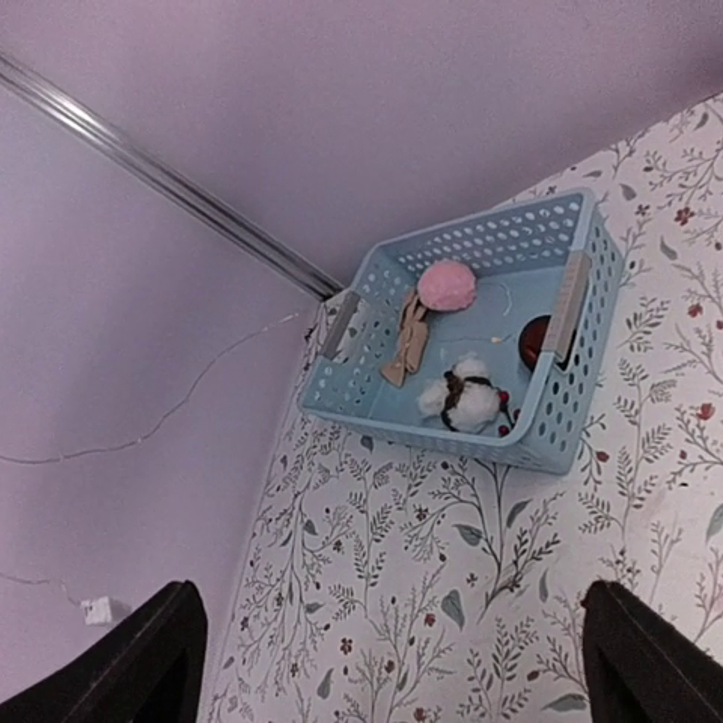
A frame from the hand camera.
- Where is the pink ball left-right relative to the gripper fingers, and how far?
- 5.5 cm to the right
- How far away does the basket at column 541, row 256 sit from the point where this was shot?
- Around 45.8 cm
- Which way should the end effector shift to line up with the basket, left or right?
- Right
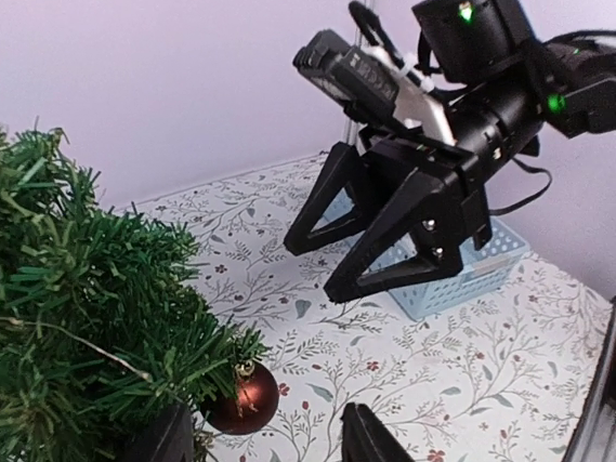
- Where is the copper-brown bauble left-right relative to the gripper fingers, and how far?
- 1.4 cm to the left
- How far away does the pale blue basket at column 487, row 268 sit from the point where this was shot?
- Around 41.3 cm
- Which way should the end effector shift to line up with the pale blue basket, left or right?
- Right
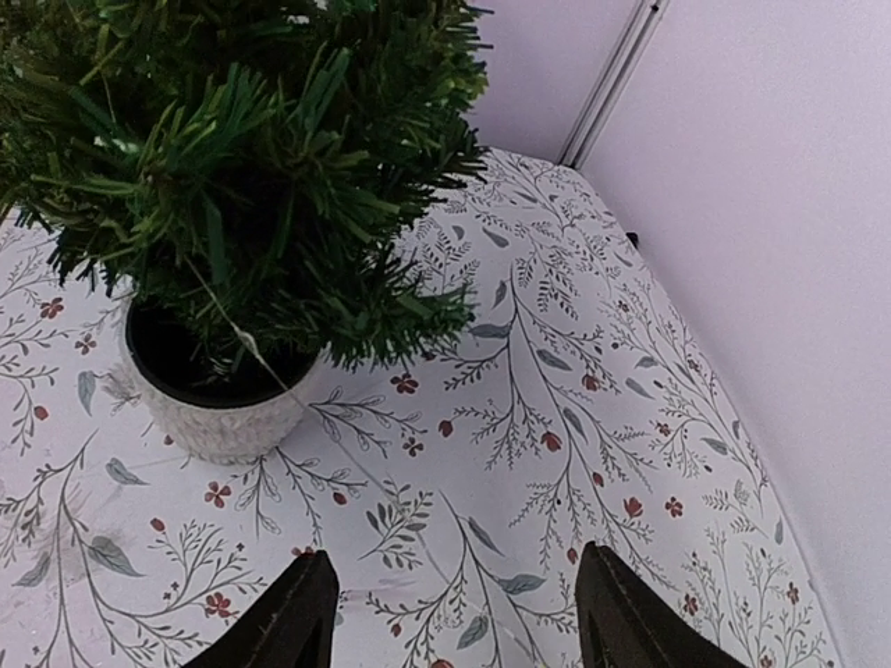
- Where is the pot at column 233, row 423 left-right relative to the gripper fingers, and how far?
- 9.2 cm to the left
- How far away does the pot sit from the point where this was shot?
- Around 18.6 cm
- Which way should the end effector shift to line up with the foliage, left or right?
- Left
